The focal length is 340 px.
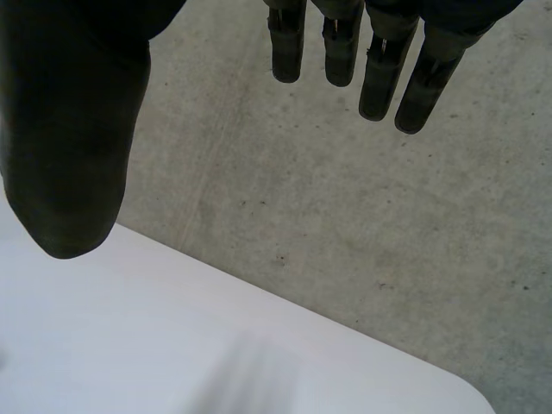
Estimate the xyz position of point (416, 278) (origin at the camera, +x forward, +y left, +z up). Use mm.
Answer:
(645, -273, -141)

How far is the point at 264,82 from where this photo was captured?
0.647 metres

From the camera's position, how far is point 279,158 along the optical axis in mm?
662

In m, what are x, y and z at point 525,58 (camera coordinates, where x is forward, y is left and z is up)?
(0.564, -0.423, 0.245)

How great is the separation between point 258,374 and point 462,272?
0.421 metres

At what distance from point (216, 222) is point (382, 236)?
1.082ft

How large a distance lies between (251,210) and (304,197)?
0.109 meters

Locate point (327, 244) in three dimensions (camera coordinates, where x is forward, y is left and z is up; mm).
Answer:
(668, -106, -79)

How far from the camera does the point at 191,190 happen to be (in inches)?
27.72

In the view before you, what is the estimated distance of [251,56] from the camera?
2.116 ft

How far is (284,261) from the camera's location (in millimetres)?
688

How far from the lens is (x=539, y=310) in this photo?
613 millimetres

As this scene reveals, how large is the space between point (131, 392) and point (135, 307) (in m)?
0.157

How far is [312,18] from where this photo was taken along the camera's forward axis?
618 millimetres

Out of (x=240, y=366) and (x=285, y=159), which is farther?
(x=285, y=159)

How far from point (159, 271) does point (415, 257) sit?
0.477 meters

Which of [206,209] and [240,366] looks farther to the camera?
[206,209]

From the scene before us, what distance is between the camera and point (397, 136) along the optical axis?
2.025 feet

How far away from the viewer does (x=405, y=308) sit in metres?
0.657

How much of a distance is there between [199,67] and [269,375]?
0.561 meters

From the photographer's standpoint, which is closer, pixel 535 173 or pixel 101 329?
pixel 101 329
